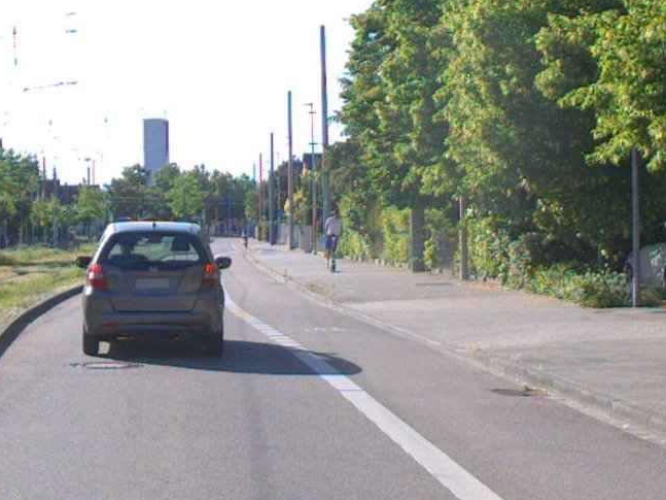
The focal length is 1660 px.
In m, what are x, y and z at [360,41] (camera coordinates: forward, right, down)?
(44.70, 0.75, -5.32)

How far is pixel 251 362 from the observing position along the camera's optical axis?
60.9ft

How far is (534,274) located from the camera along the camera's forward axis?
3506 centimetres

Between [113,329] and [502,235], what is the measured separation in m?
20.4

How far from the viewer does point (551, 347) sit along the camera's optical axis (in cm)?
1938

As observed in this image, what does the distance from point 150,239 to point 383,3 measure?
26.9m

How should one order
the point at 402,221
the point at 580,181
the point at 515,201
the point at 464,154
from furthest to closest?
the point at 402,221 → the point at 515,201 → the point at 464,154 → the point at 580,181

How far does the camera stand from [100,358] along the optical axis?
18.8m

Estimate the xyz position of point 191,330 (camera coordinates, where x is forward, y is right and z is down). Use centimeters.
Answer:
(1807, -154, 83)

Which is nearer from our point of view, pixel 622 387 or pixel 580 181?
pixel 622 387

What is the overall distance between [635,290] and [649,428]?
16.5 meters

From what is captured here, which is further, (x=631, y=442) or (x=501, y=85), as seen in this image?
(x=501, y=85)

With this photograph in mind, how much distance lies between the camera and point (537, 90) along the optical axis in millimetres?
29116

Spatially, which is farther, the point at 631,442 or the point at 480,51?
the point at 480,51

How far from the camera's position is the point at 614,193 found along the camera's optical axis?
2972 centimetres

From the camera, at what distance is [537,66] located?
29566 mm

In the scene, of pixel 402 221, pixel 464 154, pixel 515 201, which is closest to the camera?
pixel 464 154

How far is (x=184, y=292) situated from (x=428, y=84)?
1937cm

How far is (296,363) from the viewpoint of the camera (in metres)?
18.6

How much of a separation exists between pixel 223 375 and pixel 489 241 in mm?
22130

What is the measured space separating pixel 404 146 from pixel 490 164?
26.3ft

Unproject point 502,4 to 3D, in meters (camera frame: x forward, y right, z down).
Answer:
(29.92, 3.01, -4.17)

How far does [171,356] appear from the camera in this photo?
19125 mm
